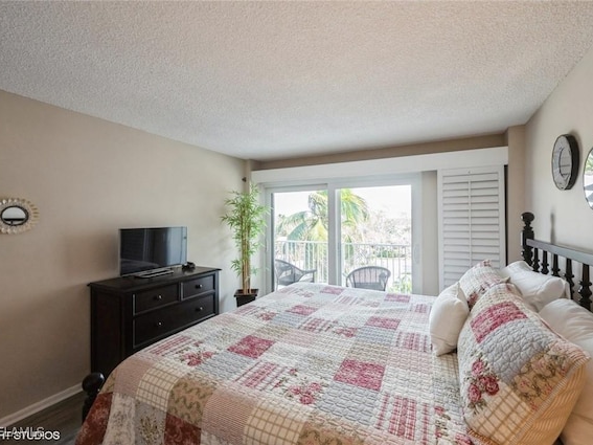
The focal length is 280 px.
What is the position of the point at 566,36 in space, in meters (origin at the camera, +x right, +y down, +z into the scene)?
(1.37, -0.95, 1.35)

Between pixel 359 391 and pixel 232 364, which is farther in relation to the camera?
pixel 232 364

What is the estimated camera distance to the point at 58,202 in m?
2.41

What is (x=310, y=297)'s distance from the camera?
8.22 ft

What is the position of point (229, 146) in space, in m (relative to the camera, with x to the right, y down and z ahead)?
(-0.85, -0.97, 3.57)

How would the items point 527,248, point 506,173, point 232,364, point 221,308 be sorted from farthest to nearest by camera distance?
point 221,308 → point 506,173 → point 527,248 → point 232,364

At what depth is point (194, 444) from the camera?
113 centimetres

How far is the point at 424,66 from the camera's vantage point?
1.66 meters

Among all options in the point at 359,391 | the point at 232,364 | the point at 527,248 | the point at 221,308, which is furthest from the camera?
the point at 221,308

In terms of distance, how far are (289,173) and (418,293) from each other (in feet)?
7.80

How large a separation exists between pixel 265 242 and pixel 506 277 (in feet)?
11.1

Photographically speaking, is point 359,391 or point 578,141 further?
point 578,141

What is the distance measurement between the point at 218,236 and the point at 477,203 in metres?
3.28

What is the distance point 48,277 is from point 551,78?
159 inches

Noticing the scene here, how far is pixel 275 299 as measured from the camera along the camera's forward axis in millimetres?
2445

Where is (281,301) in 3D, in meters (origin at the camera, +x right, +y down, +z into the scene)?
(-0.12, 0.68, 2.41)

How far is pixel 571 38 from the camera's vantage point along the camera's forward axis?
4.47 feet

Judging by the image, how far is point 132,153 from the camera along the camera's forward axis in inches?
116

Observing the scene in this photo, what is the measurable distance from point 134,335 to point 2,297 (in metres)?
0.93

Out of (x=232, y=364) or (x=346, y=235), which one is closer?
(x=232, y=364)

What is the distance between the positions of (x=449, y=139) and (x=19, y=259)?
13.9 feet

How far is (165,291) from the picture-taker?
272cm

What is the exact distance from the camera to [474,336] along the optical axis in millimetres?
1179
